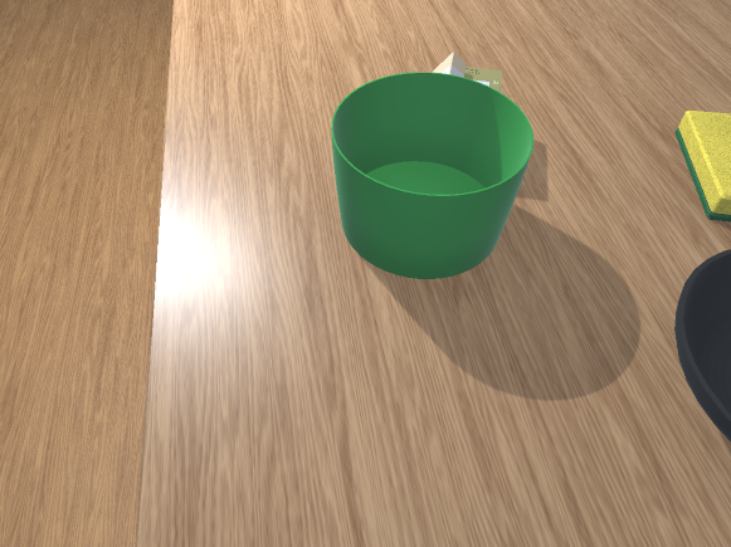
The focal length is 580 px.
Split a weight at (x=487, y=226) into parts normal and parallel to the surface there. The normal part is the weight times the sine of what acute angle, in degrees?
4°
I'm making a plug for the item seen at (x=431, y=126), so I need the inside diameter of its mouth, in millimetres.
127 mm
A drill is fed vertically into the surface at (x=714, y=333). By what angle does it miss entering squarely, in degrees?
32°
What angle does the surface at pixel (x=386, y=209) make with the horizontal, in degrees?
87°
